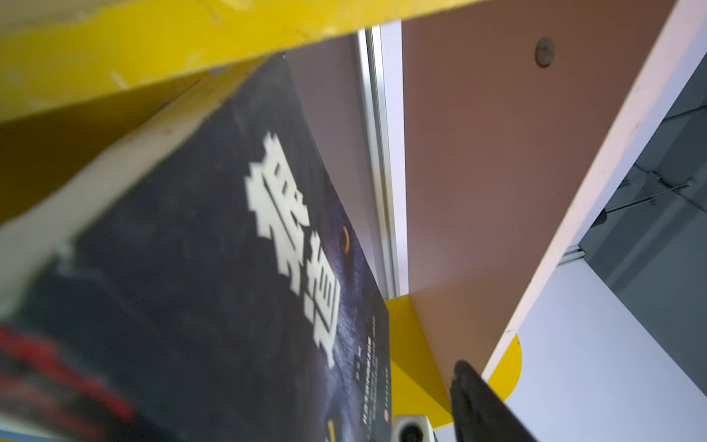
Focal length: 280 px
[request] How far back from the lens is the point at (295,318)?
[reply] 3.7 inches
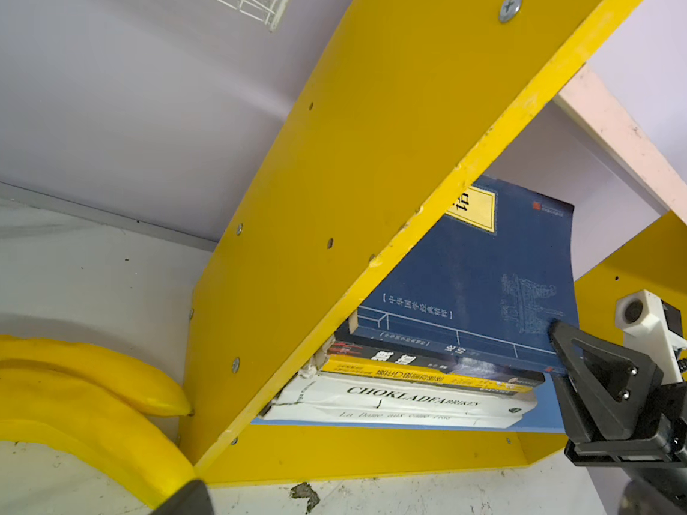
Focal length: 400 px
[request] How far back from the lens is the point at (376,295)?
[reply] 9.3 inches
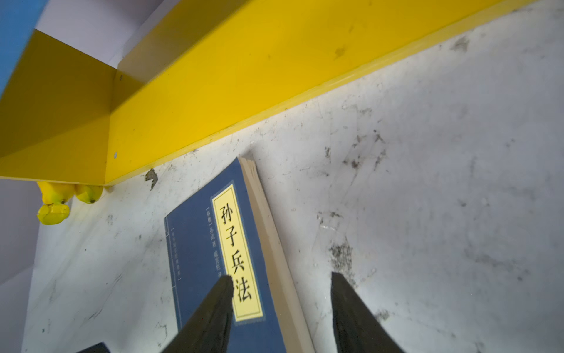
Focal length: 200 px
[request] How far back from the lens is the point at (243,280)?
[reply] 5.9 inches
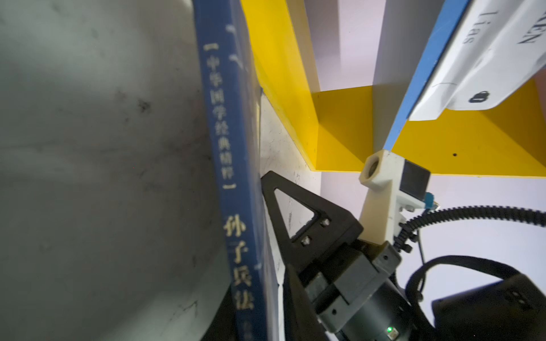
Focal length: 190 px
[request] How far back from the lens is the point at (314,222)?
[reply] 6.5 inches
